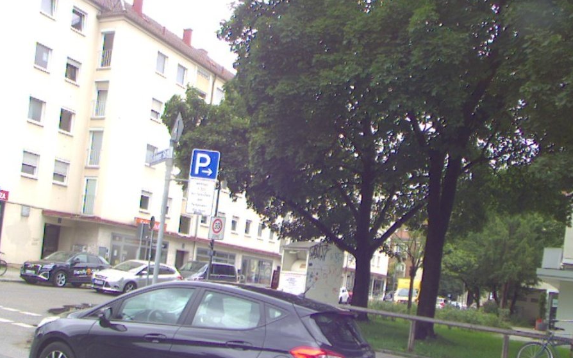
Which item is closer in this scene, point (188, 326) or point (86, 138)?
point (188, 326)

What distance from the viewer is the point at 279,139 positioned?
13.2m

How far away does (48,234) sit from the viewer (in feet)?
116

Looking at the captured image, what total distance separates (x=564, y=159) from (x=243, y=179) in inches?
393

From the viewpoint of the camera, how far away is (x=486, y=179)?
23780mm

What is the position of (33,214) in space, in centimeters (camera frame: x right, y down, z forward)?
(-1346, 179, 3303)

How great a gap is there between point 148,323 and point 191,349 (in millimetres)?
1012

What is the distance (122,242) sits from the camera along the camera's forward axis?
36589mm

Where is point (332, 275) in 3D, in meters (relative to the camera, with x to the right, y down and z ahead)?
(1.18, 2.37, 16.04)

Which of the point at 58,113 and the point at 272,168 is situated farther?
the point at 58,113

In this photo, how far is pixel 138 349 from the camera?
19.3 ft

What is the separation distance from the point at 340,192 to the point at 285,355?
70.2 feet

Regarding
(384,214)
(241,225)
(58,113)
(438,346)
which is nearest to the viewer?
(438,346)

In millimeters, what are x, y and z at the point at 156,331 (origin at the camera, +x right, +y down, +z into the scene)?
(-1271, 1425, 5975)

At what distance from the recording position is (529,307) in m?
50.8

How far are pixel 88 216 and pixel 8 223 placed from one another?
4802mm

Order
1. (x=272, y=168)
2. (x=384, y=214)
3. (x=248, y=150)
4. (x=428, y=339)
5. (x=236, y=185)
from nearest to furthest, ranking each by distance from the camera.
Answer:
(x=428, y=339), (x=272, y=168), (x=248, y=150), (x=236, y=185), (x=384, y=214)

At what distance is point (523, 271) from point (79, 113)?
27618 mm

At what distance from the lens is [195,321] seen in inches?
233

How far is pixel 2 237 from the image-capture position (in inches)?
1233

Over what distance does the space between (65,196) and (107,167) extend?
280cm

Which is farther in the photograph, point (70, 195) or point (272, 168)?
point (70, 195)

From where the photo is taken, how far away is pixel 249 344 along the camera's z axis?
5579 mm
